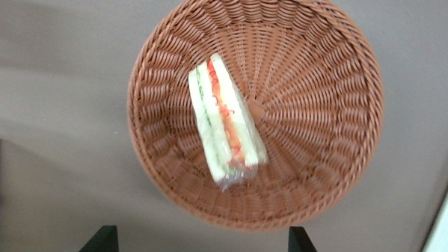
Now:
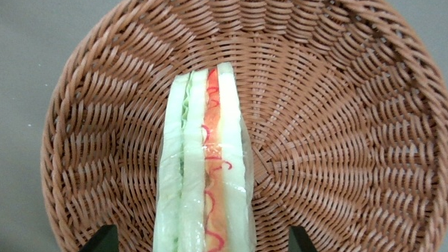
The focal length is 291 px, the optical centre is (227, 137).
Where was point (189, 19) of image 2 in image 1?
[184, 36]
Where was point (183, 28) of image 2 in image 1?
[182, 42]
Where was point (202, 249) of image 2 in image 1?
[230, 154]
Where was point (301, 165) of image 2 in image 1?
[284, 99]
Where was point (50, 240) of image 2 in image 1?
[152, 196]
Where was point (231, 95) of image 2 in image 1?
[223, 72]
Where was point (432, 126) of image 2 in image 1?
[350, 46]
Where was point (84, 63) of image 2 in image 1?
[137, 85]
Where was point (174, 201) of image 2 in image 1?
[210, 138]
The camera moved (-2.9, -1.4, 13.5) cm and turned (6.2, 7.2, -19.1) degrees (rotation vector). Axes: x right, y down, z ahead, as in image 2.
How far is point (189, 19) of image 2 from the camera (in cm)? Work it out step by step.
Same point in image 1: (184, 36)
Lens distortion: small
Corrected for the turn = (184, 36) rotated by (-6.2, -7.2, 19.1) degrees = (179, 54)
Shift in y = 54 - 19 = 35 px
Pixels from centre = 54 - 137 = -83 px
Depth = (focal length × move down - pixels from centre × move ahead) / shift = (291 × (-1.4) - (-83) × 13.5) / 35 = (-407.4 - (-1120.5)) / 35 = 713.1 / 35 = 20.4 cm
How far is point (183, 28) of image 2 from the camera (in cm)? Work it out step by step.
Same point in image 1: (182, 42)
Lens distortion: small
Corrected for the turn = (182, 42) rotated by (-6.2, -7.2, 19.1) degrees = (175, 58)
Shift in y = 58 - 28 = 30 px
Pixels from centre = 58 - 137 = -79 px
Depth = (focal length × move down - pixels from centre × move ahead) / shift = (291 × (-1.4) - (-79) × 13.5) / 30 = (-407.4 - (-1066.5)) / 30 = 659.1 / 30 = 22.0 cm
